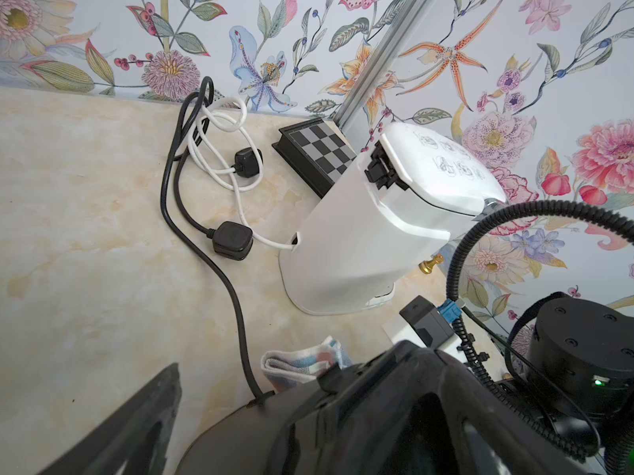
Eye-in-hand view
### how much further back is the point at <274, 328> compared to the point at <547, 395>
13.2 cm

### i need the depth for the point at <86, 338>
23.3 cm

### Work out how far the point at <265, 314> is from the camera's viewpoint.
33.6 cm

